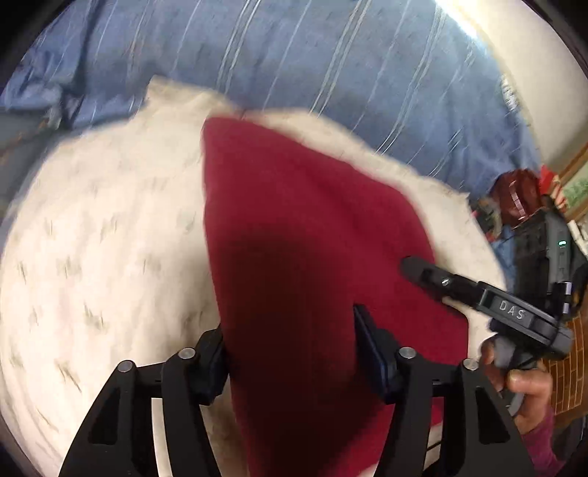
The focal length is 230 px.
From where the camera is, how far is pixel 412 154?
13.88 inches

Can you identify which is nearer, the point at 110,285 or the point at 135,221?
the point at 110,285

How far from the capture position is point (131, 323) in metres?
0.087

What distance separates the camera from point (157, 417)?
70mm

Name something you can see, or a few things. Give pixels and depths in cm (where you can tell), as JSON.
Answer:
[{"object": "red garment", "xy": [312, 235]}, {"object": "cream leaf-print pillow", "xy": [103, 257], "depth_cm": 9.5}]

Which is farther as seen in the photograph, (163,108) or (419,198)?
(419,198)

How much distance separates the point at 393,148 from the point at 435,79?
0.540 feet

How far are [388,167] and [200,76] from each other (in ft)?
0.972

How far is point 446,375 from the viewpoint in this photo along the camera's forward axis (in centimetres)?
6.0

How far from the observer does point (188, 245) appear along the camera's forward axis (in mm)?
123

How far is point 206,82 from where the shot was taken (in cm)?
20.6

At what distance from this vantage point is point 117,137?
138 mm

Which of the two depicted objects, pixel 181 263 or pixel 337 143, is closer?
pixel 181 263

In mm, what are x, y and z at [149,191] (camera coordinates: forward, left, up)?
(128, 101, 41)

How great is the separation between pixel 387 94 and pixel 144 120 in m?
0.330

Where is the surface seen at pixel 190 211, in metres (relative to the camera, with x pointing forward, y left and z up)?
(0.134, 0.069, 0.026)

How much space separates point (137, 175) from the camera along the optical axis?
129mm

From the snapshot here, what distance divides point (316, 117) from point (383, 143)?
13.1cm
